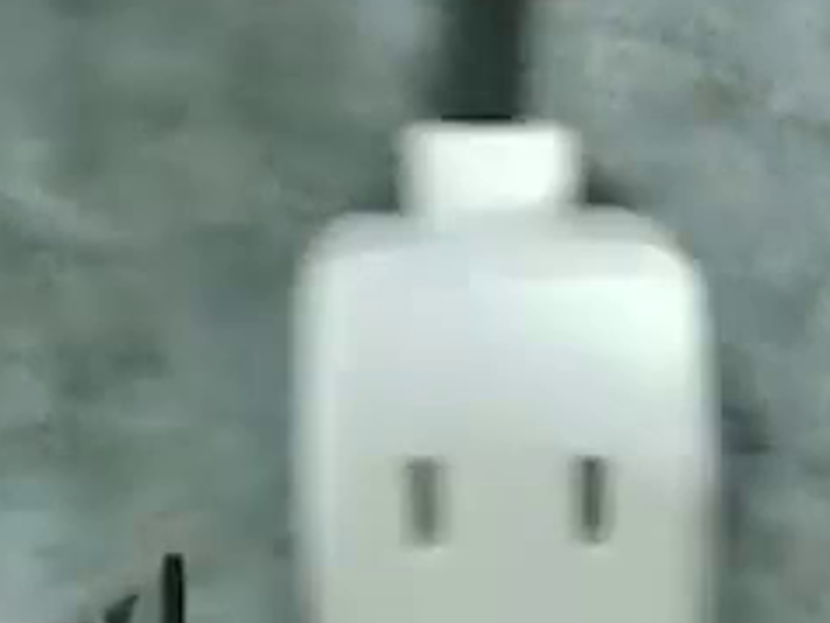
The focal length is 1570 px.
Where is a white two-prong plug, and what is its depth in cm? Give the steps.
Location: (502, 341)
Edges: (299, 496), (716, 496)
Size in pixels = 716 - 299 = 417 px
Actual size ≈ 3.3 cm
Depth = focal length × actual size / size in pixels = 1570 × 3.3 / 417 = 12.4 cm
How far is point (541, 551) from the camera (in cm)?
12.5
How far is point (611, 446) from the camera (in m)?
0.123
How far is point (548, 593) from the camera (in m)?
0.126
